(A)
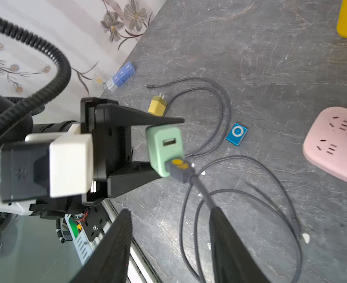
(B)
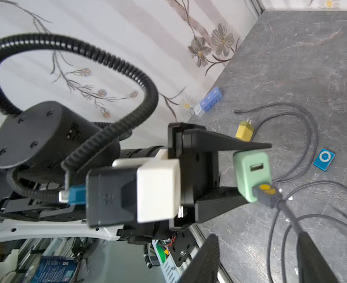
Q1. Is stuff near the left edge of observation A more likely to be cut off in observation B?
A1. no

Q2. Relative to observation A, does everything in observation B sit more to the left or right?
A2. right

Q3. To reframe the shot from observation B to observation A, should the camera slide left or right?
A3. right

